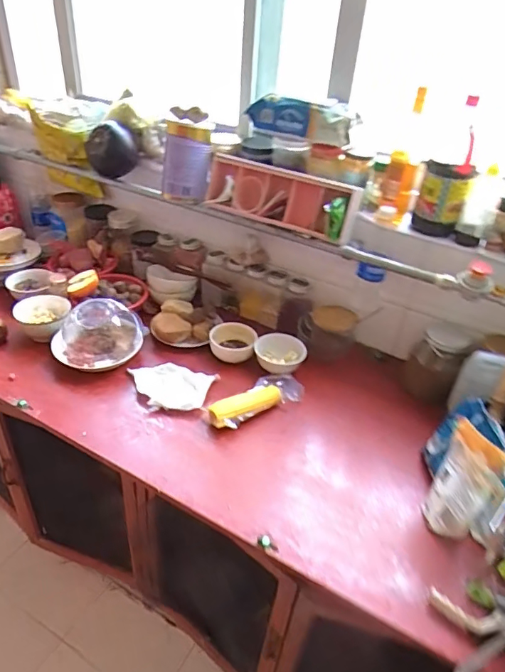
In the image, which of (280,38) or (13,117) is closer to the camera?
(280,38)

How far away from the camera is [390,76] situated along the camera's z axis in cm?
94.2

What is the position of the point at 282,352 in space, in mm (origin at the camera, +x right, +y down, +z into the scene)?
(64, 36, 1010)

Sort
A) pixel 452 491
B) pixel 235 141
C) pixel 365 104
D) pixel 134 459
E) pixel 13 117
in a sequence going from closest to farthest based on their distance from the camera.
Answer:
pixel 452 491 < pixel 134 459 < pixel 365 104 < pixel 235 141 < pixel 13 117

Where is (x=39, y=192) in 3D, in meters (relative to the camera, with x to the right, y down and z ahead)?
(-0.598, -0.404, 1.332)

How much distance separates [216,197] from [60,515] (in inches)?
35.50

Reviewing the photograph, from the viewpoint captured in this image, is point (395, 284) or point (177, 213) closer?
point (395, 284)

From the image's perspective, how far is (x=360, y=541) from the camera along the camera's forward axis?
0.722 metres

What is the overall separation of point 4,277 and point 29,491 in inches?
20.96

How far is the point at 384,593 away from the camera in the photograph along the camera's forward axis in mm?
666

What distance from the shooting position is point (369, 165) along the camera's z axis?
0.972 meters

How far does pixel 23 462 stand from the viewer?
111.9cm

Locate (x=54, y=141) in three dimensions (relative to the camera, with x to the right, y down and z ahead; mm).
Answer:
(-496, -489, 1189)

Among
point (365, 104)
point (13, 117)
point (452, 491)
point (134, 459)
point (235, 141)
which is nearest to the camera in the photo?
point (452, 491)

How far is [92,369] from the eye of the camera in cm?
96.5

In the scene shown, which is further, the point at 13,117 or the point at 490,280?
the point at 13,117

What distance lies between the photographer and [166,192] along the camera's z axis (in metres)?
1.082

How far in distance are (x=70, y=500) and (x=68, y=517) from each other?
67 mm

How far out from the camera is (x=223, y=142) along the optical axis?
3.497 ft

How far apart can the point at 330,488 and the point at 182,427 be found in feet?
0.954

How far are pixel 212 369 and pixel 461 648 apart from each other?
0.638 meters

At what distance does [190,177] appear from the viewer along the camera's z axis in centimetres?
106.6

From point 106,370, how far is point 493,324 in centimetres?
75.3
